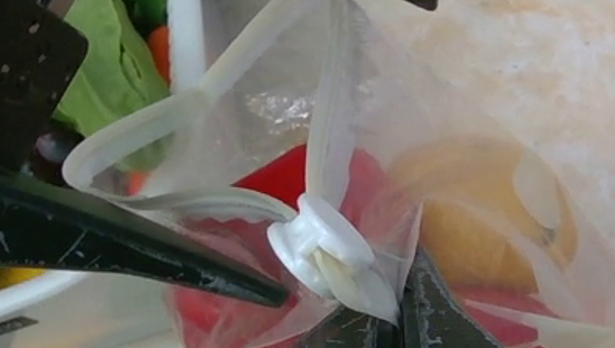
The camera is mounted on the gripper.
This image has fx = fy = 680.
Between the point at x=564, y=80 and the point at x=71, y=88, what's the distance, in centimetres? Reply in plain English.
The 3D distance between the point at x=564, y=80 and the point at x=71, y=88 comes to 31.0 centimetres.
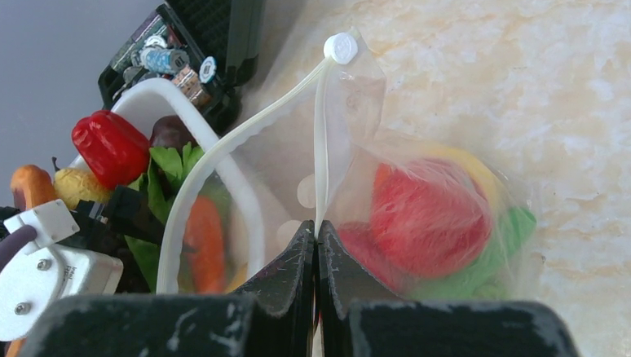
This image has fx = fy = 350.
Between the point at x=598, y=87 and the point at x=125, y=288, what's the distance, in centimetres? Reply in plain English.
The 3D distance between the point at x=598, y=87 and the point at x=125, y=288 comes to 46.8 centimetres.
